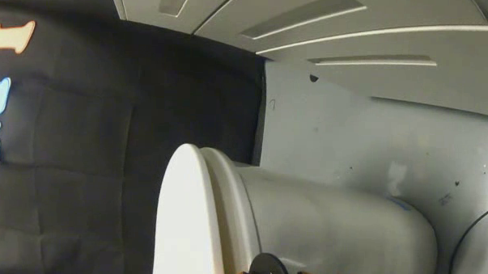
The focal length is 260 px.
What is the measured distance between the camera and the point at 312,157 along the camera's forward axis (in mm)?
693

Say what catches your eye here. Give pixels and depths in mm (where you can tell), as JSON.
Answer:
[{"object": "grey-white bowl", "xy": [349, 243]}, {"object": "black booth cloth", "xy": [74, 188], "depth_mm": 807}, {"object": "white toilet lid", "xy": [186, 228]}, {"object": "grey floor", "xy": [478, 162], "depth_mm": 305}]

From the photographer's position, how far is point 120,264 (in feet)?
2.706

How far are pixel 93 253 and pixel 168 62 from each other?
0.891 meters

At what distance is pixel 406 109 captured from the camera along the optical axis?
458 mm

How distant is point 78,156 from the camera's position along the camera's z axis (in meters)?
0.827

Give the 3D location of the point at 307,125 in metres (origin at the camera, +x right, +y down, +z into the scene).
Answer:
(0.178, -0.039, 0.731)

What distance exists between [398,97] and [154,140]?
0.808m

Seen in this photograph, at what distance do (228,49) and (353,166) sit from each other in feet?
2.726

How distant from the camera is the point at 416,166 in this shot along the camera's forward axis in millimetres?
417

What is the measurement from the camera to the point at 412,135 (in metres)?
0.436

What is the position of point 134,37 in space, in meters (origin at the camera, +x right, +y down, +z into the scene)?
(-0.450, -0.470, 0.944)

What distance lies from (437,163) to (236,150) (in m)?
0.784

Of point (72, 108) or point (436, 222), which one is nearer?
point (436, 222)

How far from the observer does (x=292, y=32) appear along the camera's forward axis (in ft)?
0.955

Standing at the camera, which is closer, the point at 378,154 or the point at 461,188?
the point at 461,188

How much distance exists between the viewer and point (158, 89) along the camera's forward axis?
0.967 meters

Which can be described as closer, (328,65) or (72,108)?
(328,65)
